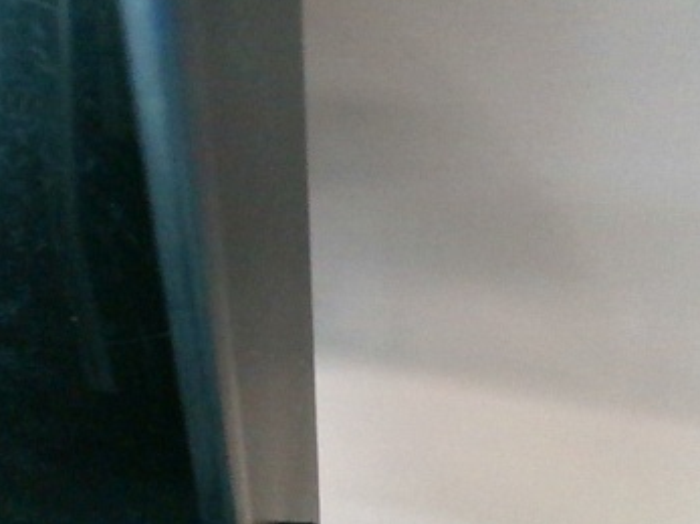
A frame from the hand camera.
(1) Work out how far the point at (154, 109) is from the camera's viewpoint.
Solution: ~8 centimeters
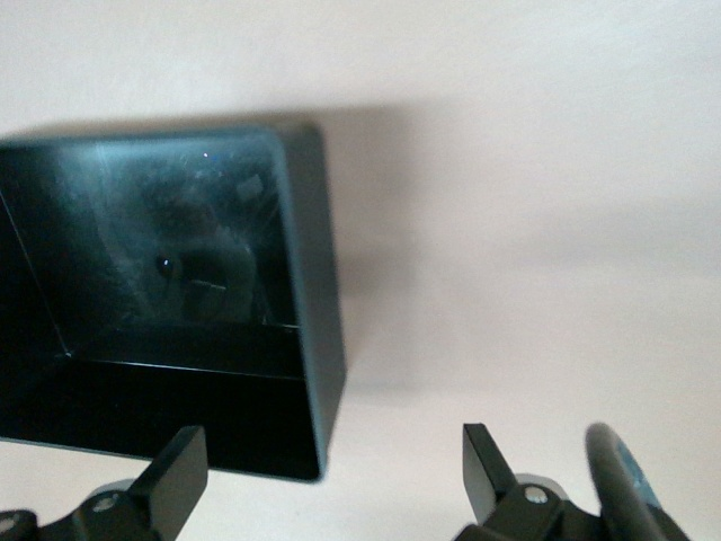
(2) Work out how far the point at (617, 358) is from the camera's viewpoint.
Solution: ~33 centimeters
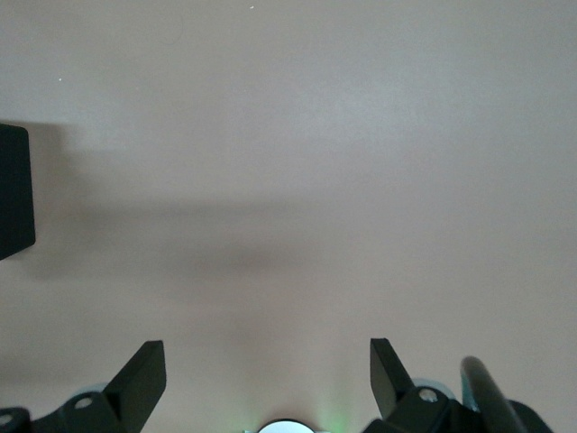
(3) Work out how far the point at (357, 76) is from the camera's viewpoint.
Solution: ~59 centimeters
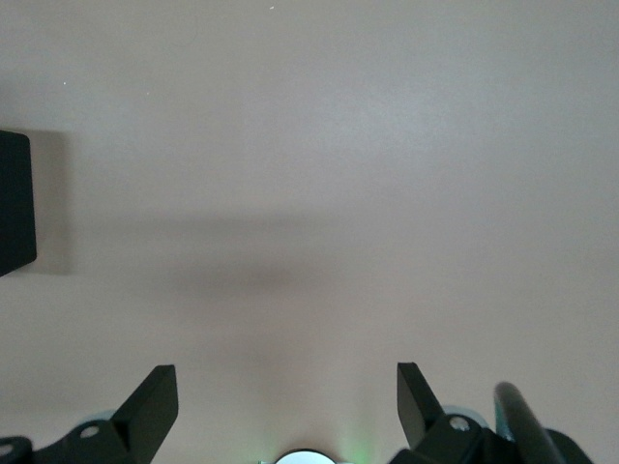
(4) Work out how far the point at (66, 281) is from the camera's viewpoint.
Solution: ~68 centimeters
